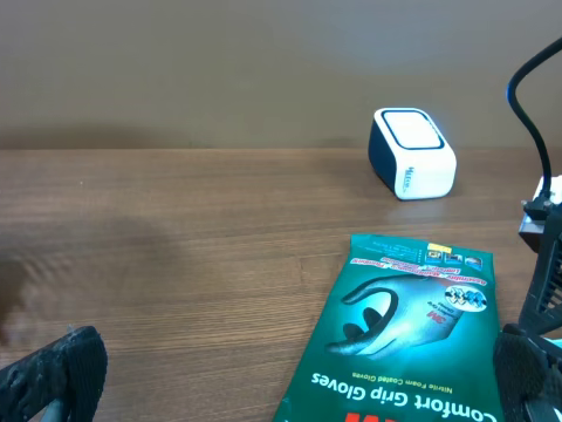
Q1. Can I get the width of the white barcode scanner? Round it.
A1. It measures about 11 cm.

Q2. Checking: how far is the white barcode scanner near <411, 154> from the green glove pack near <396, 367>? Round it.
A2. Close to 29 cm.

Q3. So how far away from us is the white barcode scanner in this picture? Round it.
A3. Its depth is about 48 cm.

